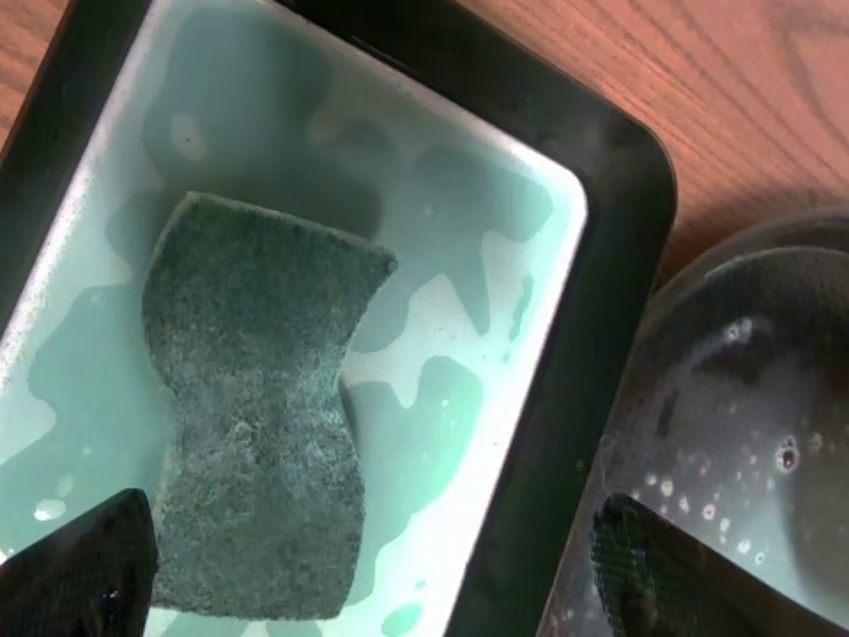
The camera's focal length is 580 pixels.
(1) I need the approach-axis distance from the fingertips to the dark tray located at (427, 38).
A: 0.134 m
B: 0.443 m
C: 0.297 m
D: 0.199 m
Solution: A: 0.134 m
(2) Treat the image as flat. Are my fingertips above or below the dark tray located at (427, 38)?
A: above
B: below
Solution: B: below
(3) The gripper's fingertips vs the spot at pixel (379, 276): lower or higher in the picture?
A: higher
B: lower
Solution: B: lower
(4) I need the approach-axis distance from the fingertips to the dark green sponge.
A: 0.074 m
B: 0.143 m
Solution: A: 0.074 m
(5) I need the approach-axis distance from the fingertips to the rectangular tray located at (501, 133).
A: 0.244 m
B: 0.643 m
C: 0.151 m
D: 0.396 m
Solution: C: 0.151 m
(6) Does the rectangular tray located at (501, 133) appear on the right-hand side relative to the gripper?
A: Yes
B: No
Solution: A: Yes
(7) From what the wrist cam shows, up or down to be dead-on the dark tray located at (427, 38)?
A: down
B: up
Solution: B: up
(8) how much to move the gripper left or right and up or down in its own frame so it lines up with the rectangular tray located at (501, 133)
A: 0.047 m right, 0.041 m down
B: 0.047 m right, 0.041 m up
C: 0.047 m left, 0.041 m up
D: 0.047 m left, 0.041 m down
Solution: B: 0.047 m right, 0.041 m up
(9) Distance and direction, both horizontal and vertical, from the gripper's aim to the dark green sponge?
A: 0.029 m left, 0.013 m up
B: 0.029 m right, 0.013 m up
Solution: A: 0.029 m left, 0.013 m up
